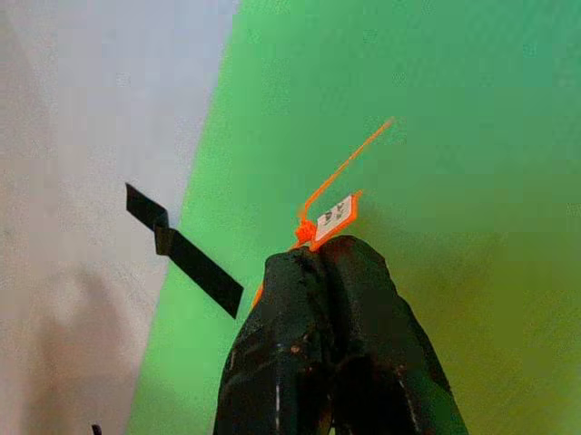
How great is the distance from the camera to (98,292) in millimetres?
258

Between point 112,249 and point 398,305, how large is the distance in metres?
0.217

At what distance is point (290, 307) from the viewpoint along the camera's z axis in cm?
6.6

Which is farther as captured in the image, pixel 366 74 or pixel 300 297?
pixel 366 74

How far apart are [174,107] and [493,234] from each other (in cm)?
15.1

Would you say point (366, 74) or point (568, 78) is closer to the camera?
point (568, 78)

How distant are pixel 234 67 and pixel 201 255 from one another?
0.288ft

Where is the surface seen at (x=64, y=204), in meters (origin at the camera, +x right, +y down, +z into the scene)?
(-0.172, -0.007, 0.281)

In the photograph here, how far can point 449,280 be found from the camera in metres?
0.105

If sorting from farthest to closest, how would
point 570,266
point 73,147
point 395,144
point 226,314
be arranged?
point 73,147, point 226,314, point 395,144, point 570,266

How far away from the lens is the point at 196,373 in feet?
0.631

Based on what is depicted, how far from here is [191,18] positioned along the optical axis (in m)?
0.167

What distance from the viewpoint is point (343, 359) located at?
0.203ft

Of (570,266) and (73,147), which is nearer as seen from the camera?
(570,266)

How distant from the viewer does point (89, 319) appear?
273 mm

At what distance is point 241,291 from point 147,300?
0.274 feet

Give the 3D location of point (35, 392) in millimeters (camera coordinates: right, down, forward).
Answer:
(-257, 183, 373)

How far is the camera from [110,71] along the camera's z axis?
21.7 centimetres

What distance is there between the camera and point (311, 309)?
6.6 cm

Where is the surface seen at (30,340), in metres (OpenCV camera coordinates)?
(-0.258, 0.127, 0.366)

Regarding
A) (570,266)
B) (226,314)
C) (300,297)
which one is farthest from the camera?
(226,314)

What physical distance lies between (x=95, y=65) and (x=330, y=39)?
0.568 ft

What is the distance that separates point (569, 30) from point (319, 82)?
0.069 m
